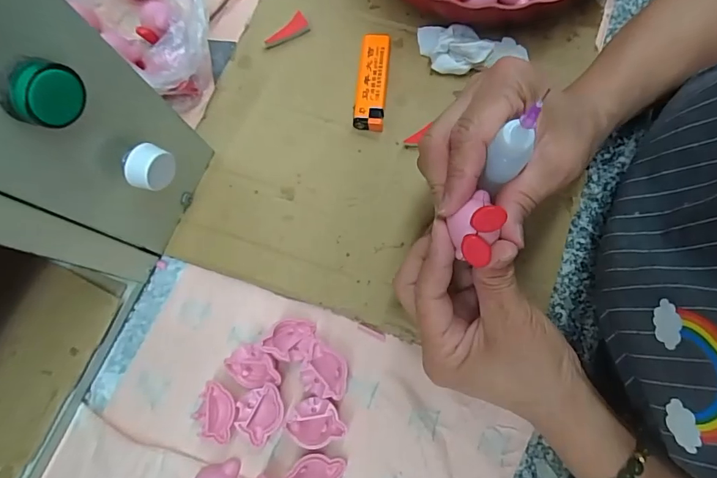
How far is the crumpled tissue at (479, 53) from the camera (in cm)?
34.9
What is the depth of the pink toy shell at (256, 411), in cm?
27.3
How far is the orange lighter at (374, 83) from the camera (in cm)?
34.3
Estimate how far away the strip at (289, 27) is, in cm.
35.6
